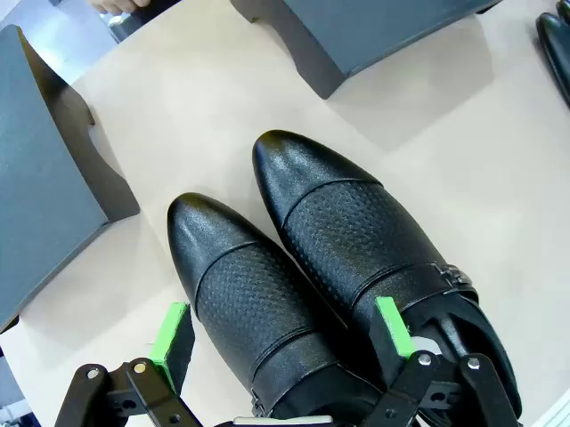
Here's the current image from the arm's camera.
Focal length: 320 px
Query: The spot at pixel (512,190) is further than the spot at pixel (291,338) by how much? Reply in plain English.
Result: From the camera, the spot at pixel (512,190) is more distant than the spot at pixel (291,338) by 6.9 cm.
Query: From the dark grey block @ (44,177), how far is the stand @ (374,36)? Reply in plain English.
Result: The direct distance between the dark grey block @ (44,177) and the stand @ (374,36) works out to 26.8 cm.
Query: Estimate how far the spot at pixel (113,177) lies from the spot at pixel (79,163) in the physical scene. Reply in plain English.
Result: The Euclidean distance from the spot at pixel (79,163) to the spot at pixel (113,177) measures 5.3 cm.
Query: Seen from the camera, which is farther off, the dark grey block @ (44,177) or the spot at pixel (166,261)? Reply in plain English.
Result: Of the dark grey block @ (44,177) and the spot at pixel (166,261), the one sitting further away is the spot at pixel (166,261).
